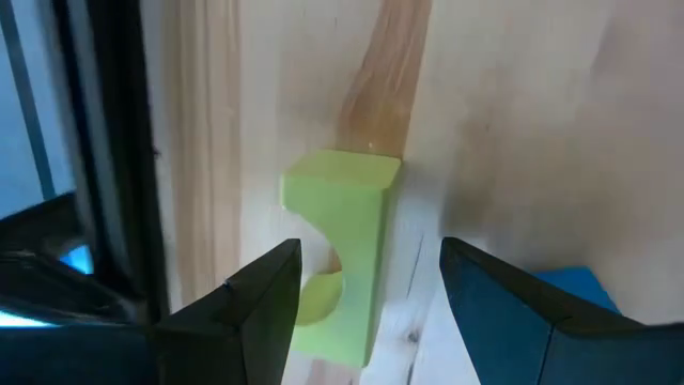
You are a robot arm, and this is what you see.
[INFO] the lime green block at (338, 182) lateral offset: 0.012 m left
